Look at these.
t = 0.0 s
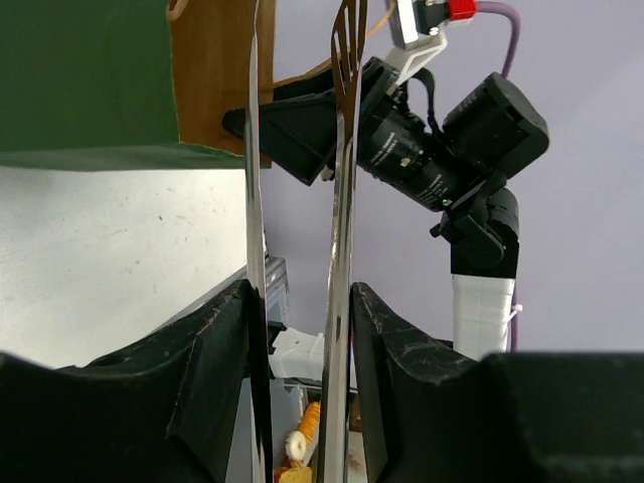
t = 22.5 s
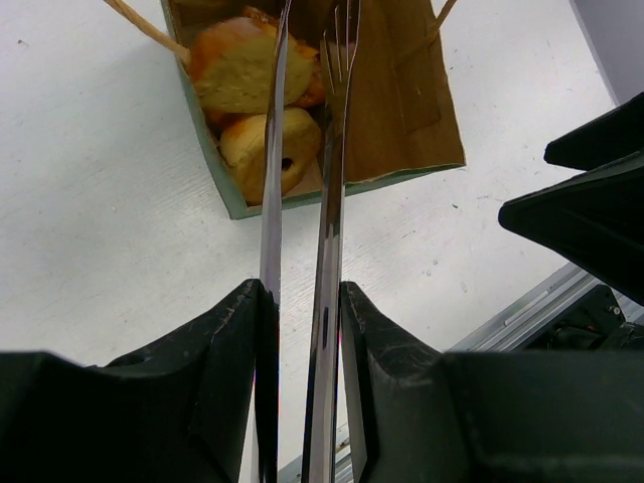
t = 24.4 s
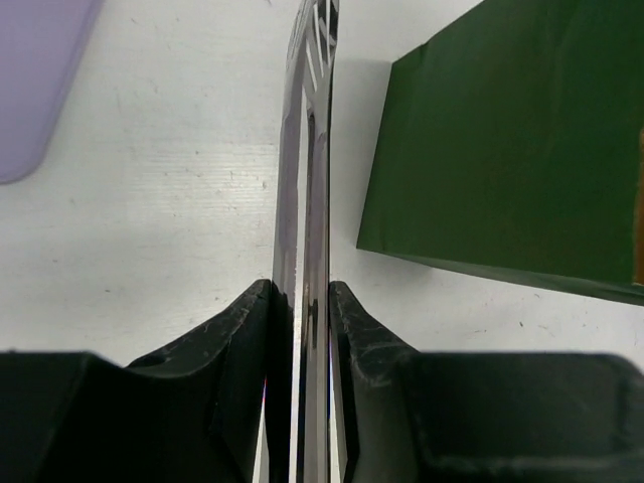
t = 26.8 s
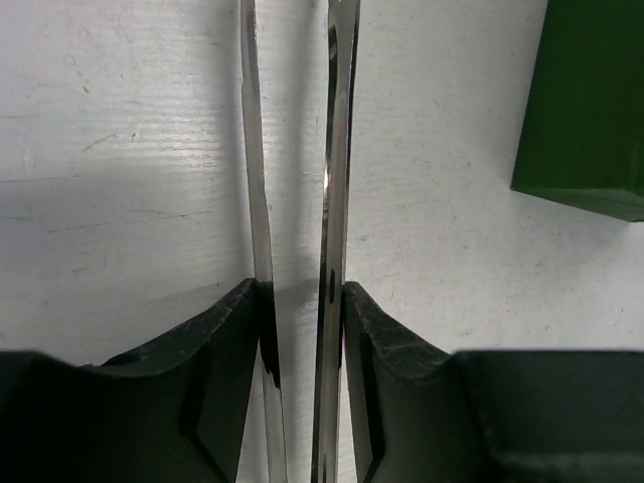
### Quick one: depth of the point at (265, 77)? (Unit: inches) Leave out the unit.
5.7

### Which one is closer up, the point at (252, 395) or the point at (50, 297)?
point at (50, 297)

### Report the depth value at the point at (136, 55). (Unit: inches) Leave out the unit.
5.0

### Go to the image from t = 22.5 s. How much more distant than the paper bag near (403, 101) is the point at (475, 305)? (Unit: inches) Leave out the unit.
10.8

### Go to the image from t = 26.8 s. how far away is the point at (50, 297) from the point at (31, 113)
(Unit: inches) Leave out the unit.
2.3

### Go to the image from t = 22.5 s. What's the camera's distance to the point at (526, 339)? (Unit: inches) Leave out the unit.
20.2

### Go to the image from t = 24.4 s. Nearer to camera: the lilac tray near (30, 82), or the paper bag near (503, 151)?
paper bag

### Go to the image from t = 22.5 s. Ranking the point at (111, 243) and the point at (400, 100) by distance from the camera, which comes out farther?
point at (111, 243)

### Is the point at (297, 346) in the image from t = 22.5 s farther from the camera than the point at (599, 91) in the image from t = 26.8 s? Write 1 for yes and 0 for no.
1

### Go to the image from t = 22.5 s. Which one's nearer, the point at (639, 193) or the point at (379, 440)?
point at (379, 440)

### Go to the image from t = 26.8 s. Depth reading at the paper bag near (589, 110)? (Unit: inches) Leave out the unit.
6.6

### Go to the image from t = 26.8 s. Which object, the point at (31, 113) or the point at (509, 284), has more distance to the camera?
point at (509, 284)

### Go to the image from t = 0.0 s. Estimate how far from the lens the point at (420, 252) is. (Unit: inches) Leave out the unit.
31.0

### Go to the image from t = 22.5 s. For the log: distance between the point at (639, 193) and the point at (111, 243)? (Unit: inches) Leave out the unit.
16.7

